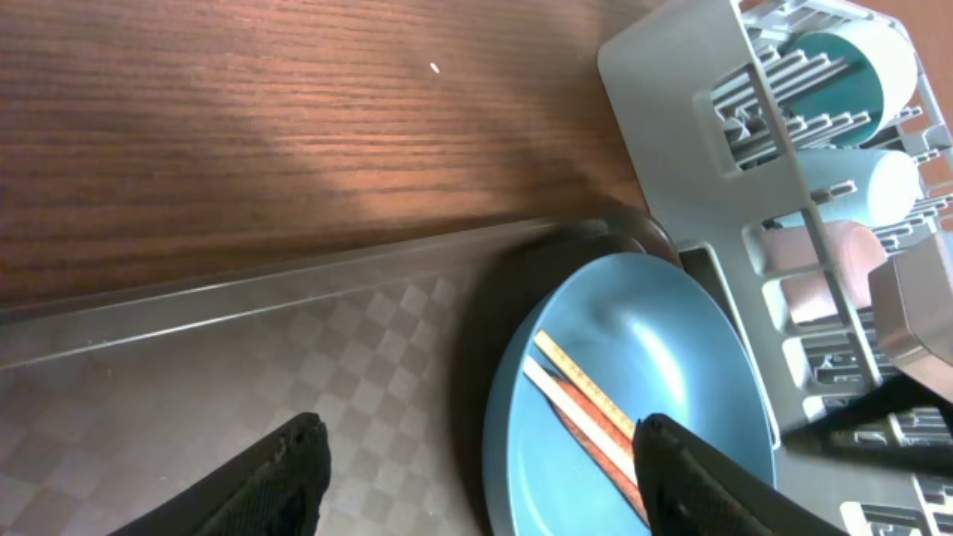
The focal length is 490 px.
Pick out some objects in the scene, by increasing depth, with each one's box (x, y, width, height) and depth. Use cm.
1. grey tray: [0, 220, 640, 316], 16.2 cm
2. wooden stick: [523, 356, 114, 129], 24.4 cm
3. wooden stick: [535, 331, 101, 111], 25.5 cm
4. light blue bowl: [484, 253, 290, 283], 30.2 cm
5. pink cup: [764, 220, 123, 103], 30.3 cm
6. grey dish rack: [599, 0, 354, 535], 31.9 cm
7. light blue cup: [777, 149, 146, 79], 36.3 cm
8. light blue cup: [788, 21, 129, 125], 41.0 cm

